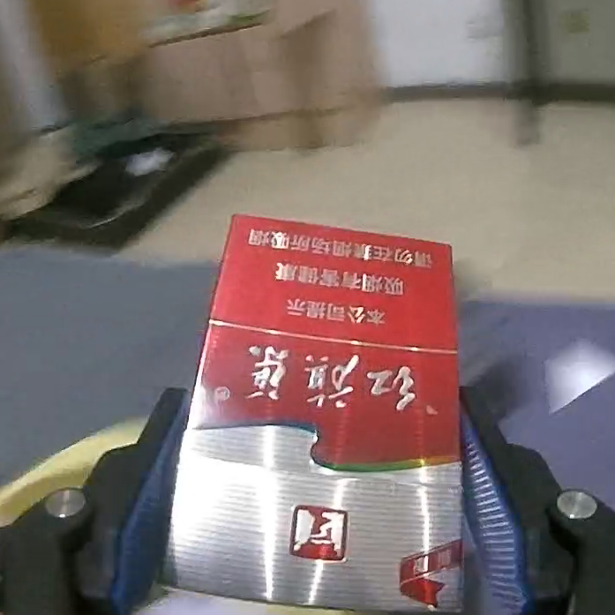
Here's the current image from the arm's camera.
the red packet at [320, 446]_width: 0.056 m
distance from camera to the red packet at [320, 446]: 0.103 m
